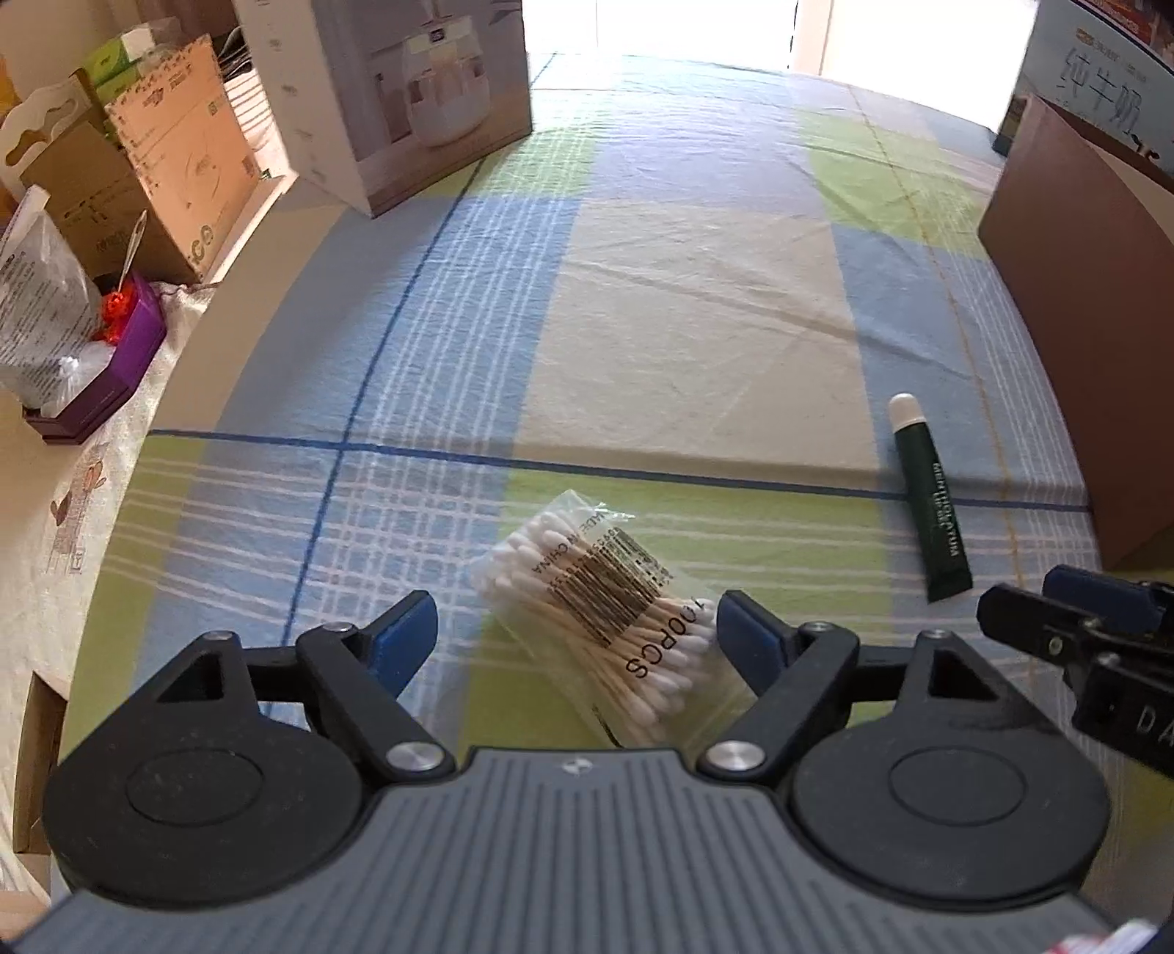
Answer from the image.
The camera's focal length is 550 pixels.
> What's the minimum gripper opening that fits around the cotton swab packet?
4.5 cm
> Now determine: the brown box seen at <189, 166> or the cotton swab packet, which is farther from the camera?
the brown box
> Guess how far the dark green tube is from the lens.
17.0 cm
